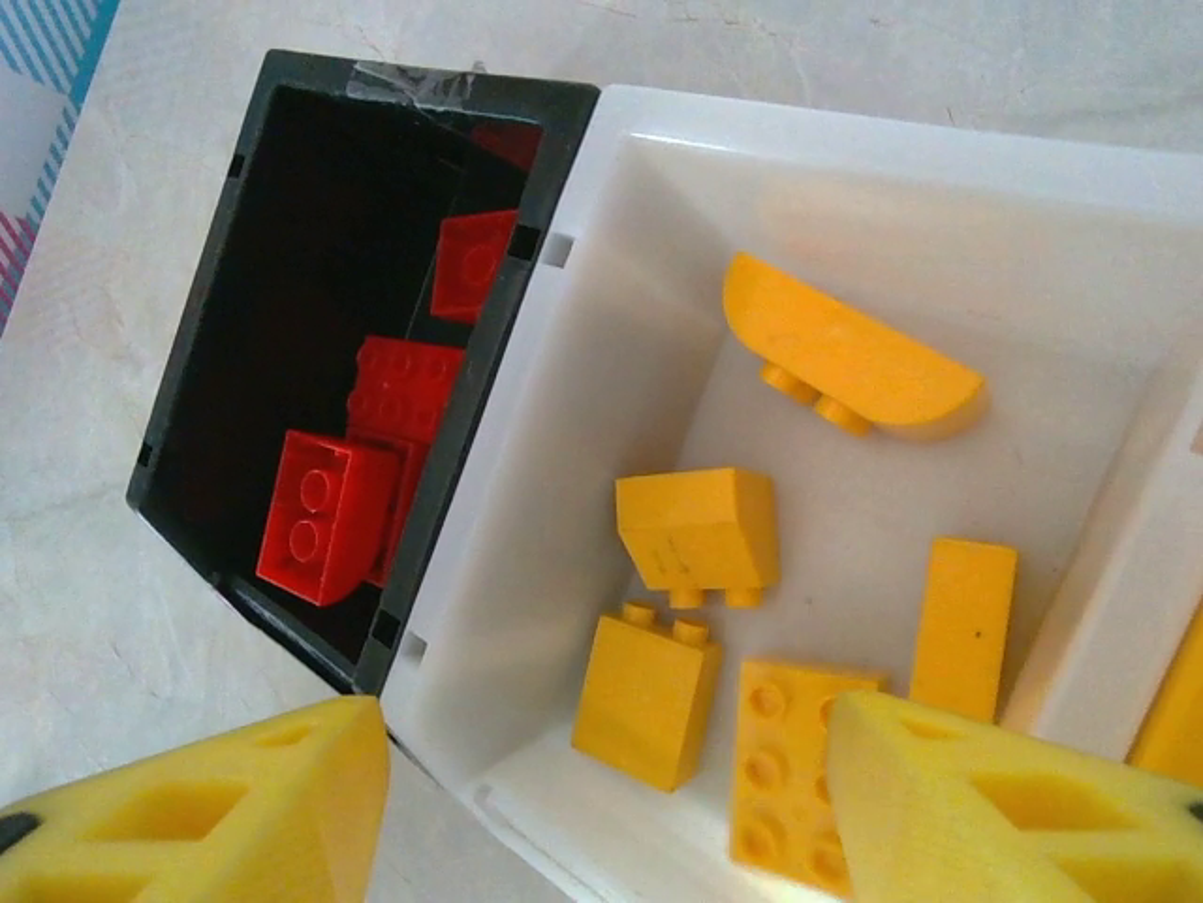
(1) If the red lego at (x=335, y=484) is handed over to where the yellow lego at (x=841, y=362) sits, which way does it travel in the image, right or left?
Solution: Right.
(2) In a horizontally flipped copy of this photo, which side would the yellow lego at (x=841, y=362) be on compared with the small red studded plastic brick at (x=406, y=377), right or left?
Solution: Left.
(3) Suppose the lens is sharp at the distance of the yellow lego at (x=841, y=362). Is the small red studded plastic brick at (x=406, y=377) blurry from being in front of the focus or behind the focus?
Solution: Behind the focus.
(4) Which of the yellow lego at (x=841, y=362) or the small red studded plastic brick at (x=406, y=377) could a straight wire from the camera reach using the shorter length?
Solution: The yellow lego.
